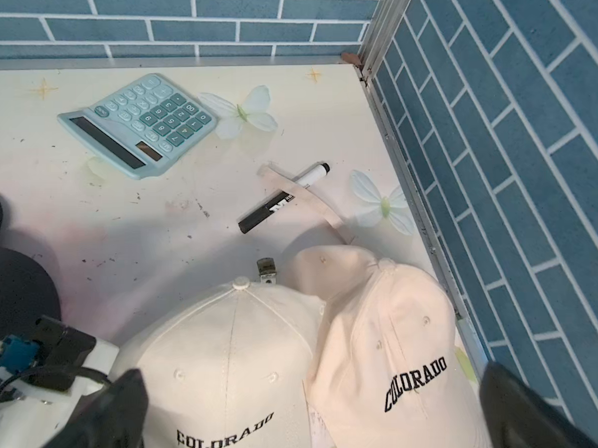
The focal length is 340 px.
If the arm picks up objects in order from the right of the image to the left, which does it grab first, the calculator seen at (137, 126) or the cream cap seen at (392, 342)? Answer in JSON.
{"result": "the cream cap"}

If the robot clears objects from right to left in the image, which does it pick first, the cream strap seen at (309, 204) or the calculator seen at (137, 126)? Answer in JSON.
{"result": "the cream strap"}

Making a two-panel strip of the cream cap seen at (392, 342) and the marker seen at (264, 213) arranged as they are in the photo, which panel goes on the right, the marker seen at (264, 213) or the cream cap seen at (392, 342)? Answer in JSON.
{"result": "the cream cap"}

